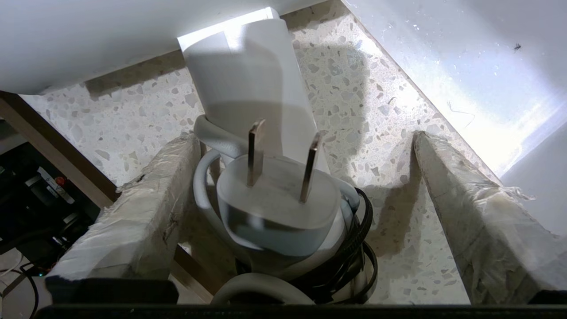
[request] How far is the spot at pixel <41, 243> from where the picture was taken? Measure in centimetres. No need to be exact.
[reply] ~90 centimetres
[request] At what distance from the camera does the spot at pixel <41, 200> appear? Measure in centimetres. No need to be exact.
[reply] ~79 centimetres
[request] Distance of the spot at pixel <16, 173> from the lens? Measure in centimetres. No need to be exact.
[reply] ~76 centimetres
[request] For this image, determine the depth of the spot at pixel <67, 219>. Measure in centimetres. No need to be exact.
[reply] ~81 centimetres
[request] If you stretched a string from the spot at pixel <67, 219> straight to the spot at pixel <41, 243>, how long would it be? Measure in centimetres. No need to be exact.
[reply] ~20 centimetres
